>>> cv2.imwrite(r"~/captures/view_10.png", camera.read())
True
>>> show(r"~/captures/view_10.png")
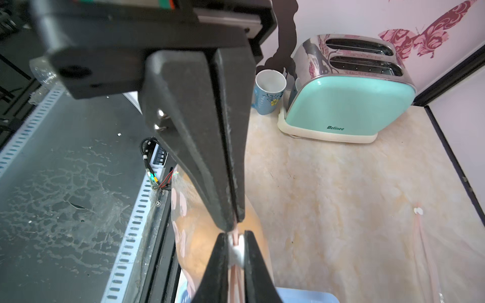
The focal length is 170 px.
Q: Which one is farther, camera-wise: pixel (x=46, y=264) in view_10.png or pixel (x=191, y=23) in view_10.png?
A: Farther: pixel (x=46, y=264) in view_10.png
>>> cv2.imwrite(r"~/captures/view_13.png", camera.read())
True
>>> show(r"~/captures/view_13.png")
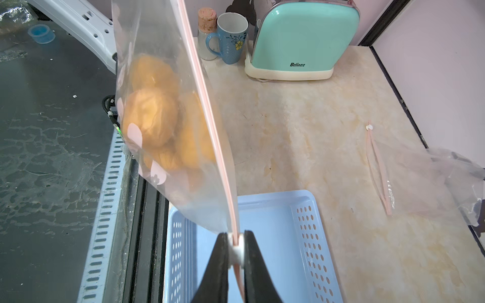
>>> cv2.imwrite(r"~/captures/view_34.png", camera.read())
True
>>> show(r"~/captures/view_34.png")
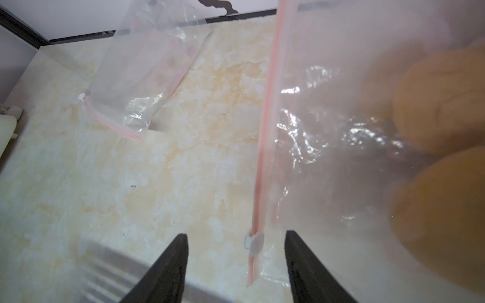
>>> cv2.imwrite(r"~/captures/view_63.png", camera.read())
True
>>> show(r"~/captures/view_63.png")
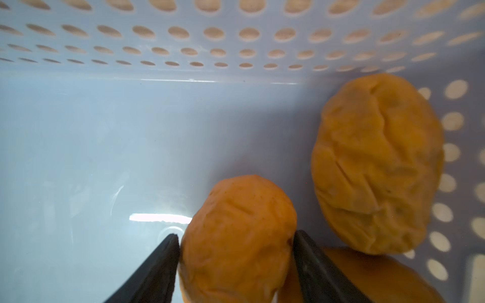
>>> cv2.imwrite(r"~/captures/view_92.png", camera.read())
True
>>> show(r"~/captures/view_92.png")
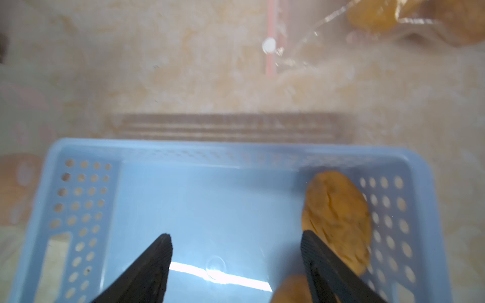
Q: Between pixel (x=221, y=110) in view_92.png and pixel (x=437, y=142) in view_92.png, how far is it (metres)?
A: Somewhere around 0.257 m.
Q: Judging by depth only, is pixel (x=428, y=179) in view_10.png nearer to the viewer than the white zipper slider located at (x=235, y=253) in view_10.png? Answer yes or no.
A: No.
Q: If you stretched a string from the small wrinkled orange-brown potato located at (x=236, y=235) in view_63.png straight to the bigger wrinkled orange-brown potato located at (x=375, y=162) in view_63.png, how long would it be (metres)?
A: About 0.070 m, straight-line.
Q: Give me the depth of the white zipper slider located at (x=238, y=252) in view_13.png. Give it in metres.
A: I'd estimate 0.084 m.
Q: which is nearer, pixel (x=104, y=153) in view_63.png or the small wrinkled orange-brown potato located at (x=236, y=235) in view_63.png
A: The small wrinkled orange-brown potato located at (x=236, y=235) in view_63.png, I think.
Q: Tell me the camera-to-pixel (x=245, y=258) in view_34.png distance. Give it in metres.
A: Close to 0.175 m.
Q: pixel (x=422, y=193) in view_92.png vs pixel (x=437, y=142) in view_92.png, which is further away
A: Pixel (x=437, y=142) in view_92.png is further away.
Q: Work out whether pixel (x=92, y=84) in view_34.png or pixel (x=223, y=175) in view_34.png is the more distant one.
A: It's pixel (x=92, y=84) in view_34.png.
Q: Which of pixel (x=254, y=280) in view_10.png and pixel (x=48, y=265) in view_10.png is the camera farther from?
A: pixel (x=48, y=265) in view_10.png
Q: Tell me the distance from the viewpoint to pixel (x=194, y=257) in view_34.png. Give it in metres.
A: The depth is 0.189 m.
